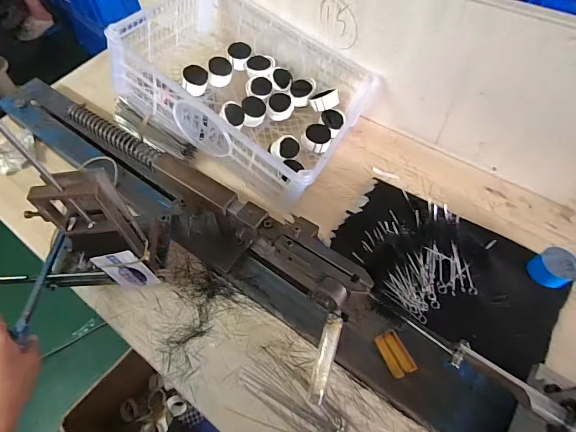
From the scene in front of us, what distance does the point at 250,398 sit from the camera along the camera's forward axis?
473mm

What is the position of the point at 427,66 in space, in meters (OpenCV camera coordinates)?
(0.218, -0.237, 0.590)

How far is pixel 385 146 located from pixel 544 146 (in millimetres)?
243

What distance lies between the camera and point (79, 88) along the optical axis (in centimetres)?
79.2

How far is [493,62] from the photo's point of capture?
1.737ft

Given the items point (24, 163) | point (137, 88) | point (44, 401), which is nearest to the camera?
point (137, 88)

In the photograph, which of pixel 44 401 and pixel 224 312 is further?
pixel 44 401

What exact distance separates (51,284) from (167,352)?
19.2 centimetres

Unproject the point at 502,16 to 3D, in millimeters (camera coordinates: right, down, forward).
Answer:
(273, -257, 486)

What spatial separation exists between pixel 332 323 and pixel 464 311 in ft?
0.82

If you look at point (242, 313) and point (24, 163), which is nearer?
point (242, 313)

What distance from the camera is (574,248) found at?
59.8cm

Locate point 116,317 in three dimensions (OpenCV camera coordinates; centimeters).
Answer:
(-26.1, 15.4, 51.8)

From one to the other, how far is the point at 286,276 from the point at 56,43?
7.891ft

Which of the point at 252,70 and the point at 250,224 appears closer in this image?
the point at 250,224

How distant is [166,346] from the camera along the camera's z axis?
0.50 m

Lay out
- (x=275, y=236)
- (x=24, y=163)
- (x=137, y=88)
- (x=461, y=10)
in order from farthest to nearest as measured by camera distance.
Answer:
1. (x=24, y=163)
2. (x=137, y=88)
3. (x=461, y=10)
4. (x=275, y=236)

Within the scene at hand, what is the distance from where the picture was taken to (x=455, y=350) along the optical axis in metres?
0.37

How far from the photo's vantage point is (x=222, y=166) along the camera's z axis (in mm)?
647

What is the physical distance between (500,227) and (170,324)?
551mm

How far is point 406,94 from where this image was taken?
2.159 ft

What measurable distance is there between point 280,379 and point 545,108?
53.1 centimetres

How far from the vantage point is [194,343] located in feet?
1.66
